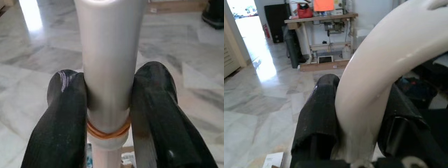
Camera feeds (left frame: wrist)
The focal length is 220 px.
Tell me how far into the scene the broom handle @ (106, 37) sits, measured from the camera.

7.0 centimetres

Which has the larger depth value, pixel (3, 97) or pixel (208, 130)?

pixel (3, 97)

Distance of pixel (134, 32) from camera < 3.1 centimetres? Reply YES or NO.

NO

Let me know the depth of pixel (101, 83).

8.5 centimetres

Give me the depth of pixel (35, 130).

7.6 centimetres

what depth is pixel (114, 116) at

10.0 centimetres

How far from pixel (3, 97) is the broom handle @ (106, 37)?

131.4 centimetres

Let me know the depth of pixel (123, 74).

8.3 centimetres

